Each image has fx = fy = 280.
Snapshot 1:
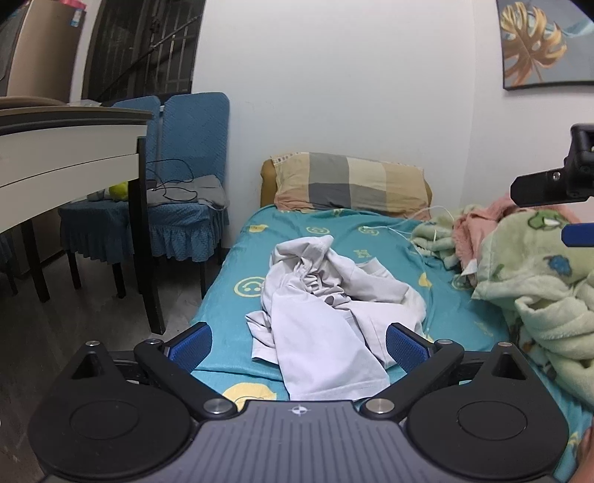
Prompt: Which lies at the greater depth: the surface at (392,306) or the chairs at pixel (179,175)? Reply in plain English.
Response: Between the surface at (392,306) and the chairs at pixel (179,175), the greater distance from the camera belongs to the chairs at pixel (179,175).

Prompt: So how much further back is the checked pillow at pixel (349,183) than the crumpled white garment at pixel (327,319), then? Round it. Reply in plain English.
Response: The difference in camera distance, the checked pillow at pixel (349,183) minus the crumpled white garment at pixel (327,319), is 78 cm.

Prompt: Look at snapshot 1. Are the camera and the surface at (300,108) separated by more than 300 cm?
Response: No.

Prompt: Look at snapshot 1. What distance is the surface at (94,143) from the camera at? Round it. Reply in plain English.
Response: Relative to the camera, the surface at (94,143) sits at a depth of 45 cm.

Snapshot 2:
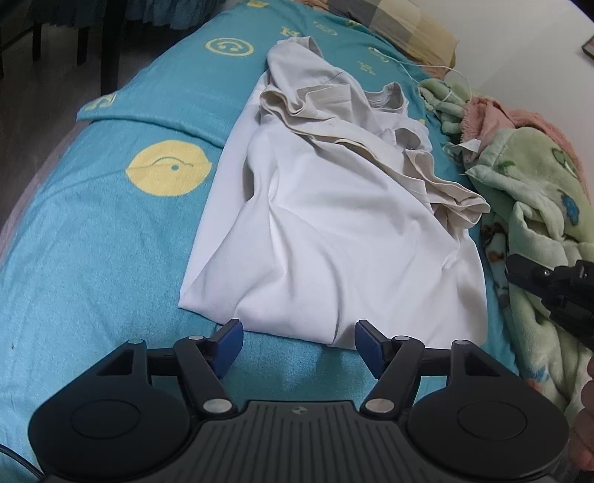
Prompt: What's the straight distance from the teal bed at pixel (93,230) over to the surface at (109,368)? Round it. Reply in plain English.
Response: The surface at (109,368) lies at a distance from the teal bed at pixel (93,230) of about 13 cm.

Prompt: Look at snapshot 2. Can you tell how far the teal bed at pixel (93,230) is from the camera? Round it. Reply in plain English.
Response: Judging by eye, the teal bed at pixel (93,230) is 15 cm from the camera.

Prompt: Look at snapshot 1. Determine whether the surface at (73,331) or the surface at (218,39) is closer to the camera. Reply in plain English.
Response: Out of the surface at (73,331) and the surface at (218,39), closest to the camera is the surface at (73,331).

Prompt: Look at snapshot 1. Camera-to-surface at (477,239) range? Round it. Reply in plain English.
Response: The distance from the camera to the surface at (477,239) is 64 cm.

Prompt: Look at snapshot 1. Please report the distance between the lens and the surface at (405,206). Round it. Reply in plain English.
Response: The surface at (405,206) is at a depth of 114 cm.

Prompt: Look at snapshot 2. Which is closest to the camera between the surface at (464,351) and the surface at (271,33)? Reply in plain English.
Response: Comparing the surface at (464,351) with the surface at (271,33), the nearer to the camera is the surface at (464,351).

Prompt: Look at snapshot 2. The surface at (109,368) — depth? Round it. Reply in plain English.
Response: The surface at (109,368) sits 7 cm from the camera.

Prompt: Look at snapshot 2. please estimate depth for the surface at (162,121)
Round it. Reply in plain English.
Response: From the lens, the surface at (162,121) is about 21 cm away.

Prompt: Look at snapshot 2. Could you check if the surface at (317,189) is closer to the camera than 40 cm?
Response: Yes.

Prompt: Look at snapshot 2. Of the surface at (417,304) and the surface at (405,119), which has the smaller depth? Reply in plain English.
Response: When the surface at (417,304) and the surface at (405,119) are compared by distance to the camera, the closer is the surface at (417,304).

